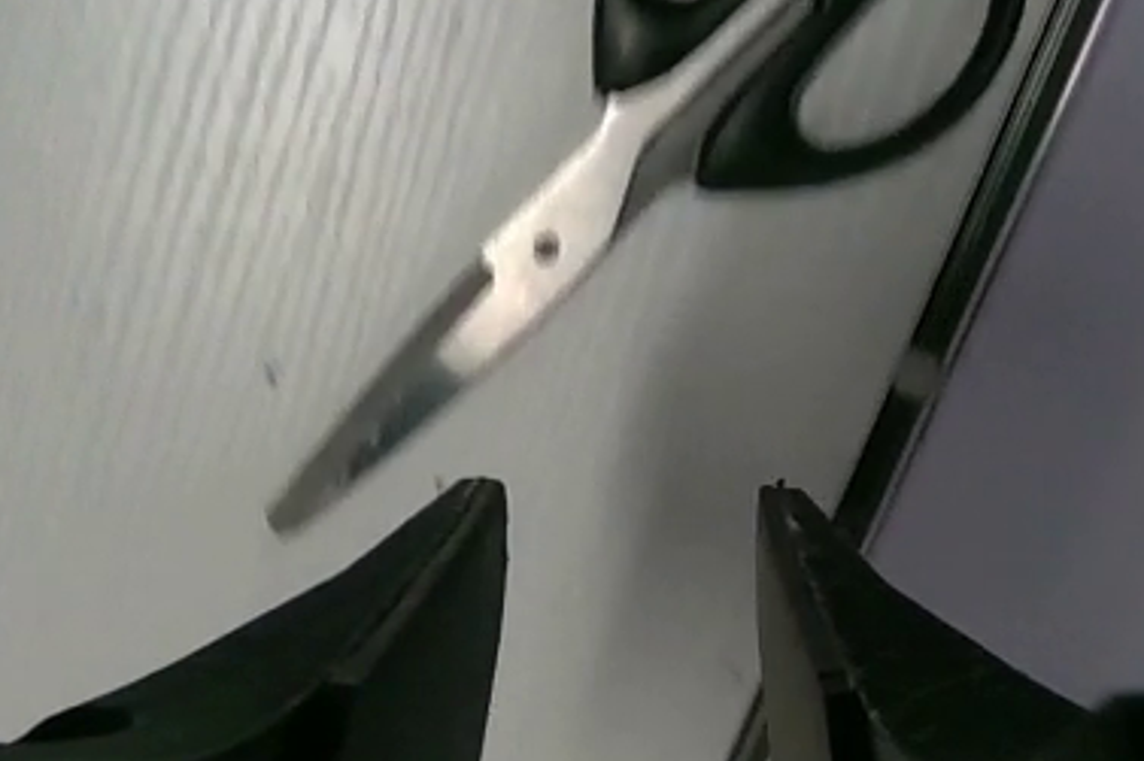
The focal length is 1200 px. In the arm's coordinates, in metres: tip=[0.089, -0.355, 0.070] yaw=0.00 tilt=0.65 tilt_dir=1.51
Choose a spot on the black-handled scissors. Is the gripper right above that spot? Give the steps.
Black-handled scissors: pixel (693, 125)
Where the gripper would land: (625, 393)
Offset right in the image ≈ 0.011 m
Offset up in the image ≈ 0.046 m
Image right, in the arm's axes = (cos(yaw), sin(yaw)) = (cos(0.00), sin(0.00)) = (1.000, 0.000)
Image up, in the arm's axes = (-sin(yaw), cos(yaw)) = (0.000, 1.000)
Move = offset right × image right + offset up × image up = 0.011 × (1.000, 0.000) + 0.046 × (0.000, 1.000) = (0.011, 0.046) m
Target = tip + move = (0.089, -0.355) + (0.011, 0.046) = (0.100, -0.309) m
Length of the move = √(0.011² + 0.046²) = 0.047 m
Lined up (within 0.02 m)? 0.047 ≥ 0.02, so no
